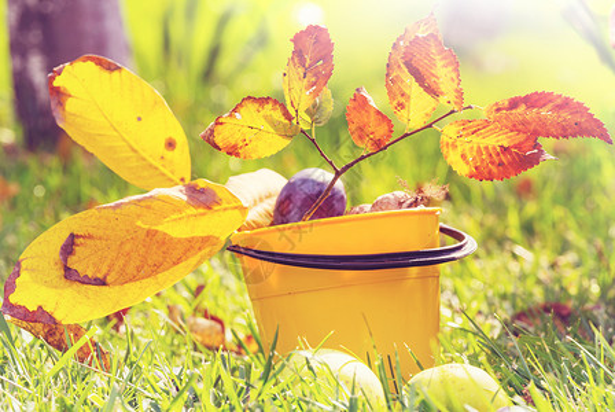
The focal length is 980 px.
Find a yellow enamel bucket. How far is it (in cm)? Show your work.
Location: (353, 282)
Opposite edges: (246, 279), (438, 284)
Apparent span = √((438 - 246)² + (284 - 279)²) = 192 px
Physical span ≈ 12.3 cm
Depth = focal length × physical span / apparent span = 980 × 12.3 / 192 = 62.8 cm
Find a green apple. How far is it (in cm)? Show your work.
Location: (339, 372)
Opposite edges: (293, 353), (383, 390)
Apparent span = √((383 - 293)² + (390 - 353)²) = 97 px
Physical span ≈ 5.7 cm
Depth = focal length × physical span / apparent span = 980 × 5.7 / 97 = 57.6 cm
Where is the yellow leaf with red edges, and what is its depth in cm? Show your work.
Location: (120, 121)
Opposite edges: (56, 67), (188, 180)
Apparent span = √((188 - 56)² + (180 - 67)²) = 174 px
Physical span ≈ 11.3 cm
Depth = focal length × physical span / apparent span = 980 × 11.3 / 174 = 63.6 cm
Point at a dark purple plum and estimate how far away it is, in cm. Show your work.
Location: (308, 197)
Opposite edges: (273, 209), (342, 187)
Apparent span = √((342 - 273)² + (209 - 187)²) = 72 px
Physical span ≈ 4.6 cm
Depth = focal length × physical span / apparent span = 980 × 4.6 / 72 = 62.6 cm
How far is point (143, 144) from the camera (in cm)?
64.6
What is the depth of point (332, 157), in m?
0.652
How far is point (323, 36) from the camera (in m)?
0.592
